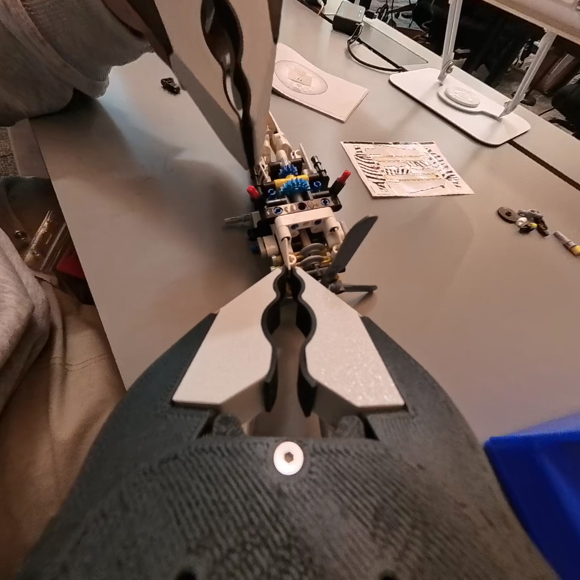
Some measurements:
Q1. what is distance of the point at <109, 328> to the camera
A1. roughly 0.160 m

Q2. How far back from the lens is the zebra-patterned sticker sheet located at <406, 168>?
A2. roughly 0.306 m

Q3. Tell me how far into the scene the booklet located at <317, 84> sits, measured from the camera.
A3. roughly 0.376 m

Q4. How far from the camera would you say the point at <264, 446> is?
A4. roughly 0.052 m

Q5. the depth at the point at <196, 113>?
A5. roughly 0.293 m

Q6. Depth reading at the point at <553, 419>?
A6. roughly 0.175 m

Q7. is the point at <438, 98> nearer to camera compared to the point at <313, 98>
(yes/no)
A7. no

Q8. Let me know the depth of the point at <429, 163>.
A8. roughly 0.319 m

